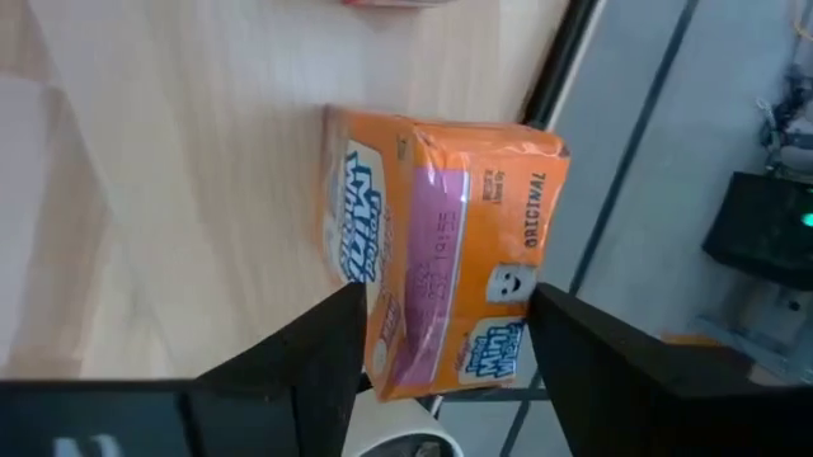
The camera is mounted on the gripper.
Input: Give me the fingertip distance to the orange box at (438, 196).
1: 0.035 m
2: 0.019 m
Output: 1: 0.035 m
